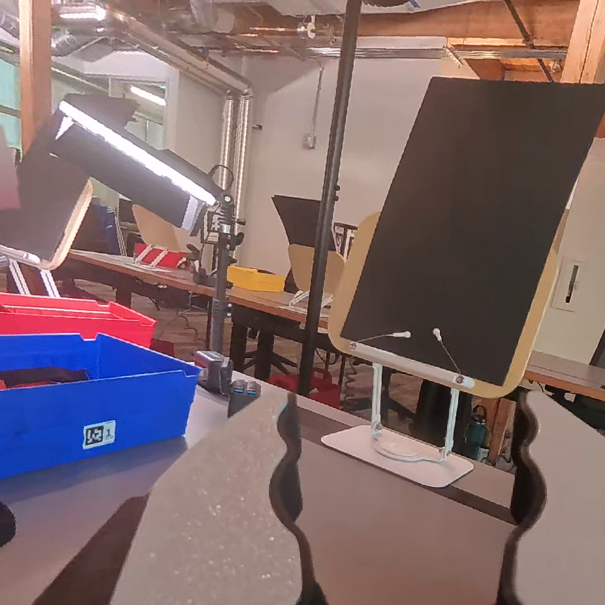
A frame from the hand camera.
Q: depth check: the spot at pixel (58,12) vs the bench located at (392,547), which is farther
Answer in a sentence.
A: Comparing the spot at pixel (58,12) with the bench located at (392,547), the object at greater depth is the spot at pixel (58,12).
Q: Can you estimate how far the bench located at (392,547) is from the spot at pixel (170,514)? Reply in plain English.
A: Straight-line distance, the spot at pixel (170,514) to the bench located at (392,547): 20.2 inches.
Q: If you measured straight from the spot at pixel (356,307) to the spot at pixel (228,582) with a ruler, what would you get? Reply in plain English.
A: Straight-line distance, the spot at pixel (356,307) to the spot at pixel (228,582): 32.0 inches.
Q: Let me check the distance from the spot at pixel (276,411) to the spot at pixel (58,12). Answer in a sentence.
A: The distance separating the spot at pixel (276,411) and the spot at pixel (58,12) is roughly 260.2 inches.
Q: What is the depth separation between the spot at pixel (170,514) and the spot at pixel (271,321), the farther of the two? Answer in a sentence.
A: The depth gap between the spot at pixel (170,514) and the farther spot at pixel (271,321) is 109.0 inches.
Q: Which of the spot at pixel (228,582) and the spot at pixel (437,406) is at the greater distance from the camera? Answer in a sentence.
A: Depth comparison of the spot at pixel (228,582) and the spot at pixel (437,406): the farther is the spot at pixel (437,406).
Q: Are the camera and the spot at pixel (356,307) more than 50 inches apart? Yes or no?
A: No.
